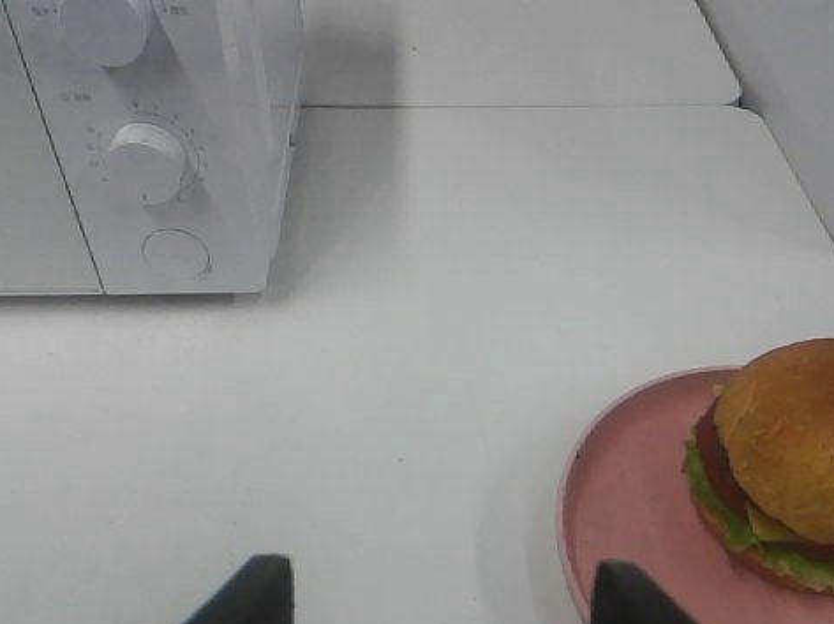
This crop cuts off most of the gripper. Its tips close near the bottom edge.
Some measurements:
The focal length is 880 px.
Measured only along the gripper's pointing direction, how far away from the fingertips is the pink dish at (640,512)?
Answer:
I'd say 26.3 cm.
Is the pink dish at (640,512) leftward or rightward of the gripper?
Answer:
Pretty sure it's right.
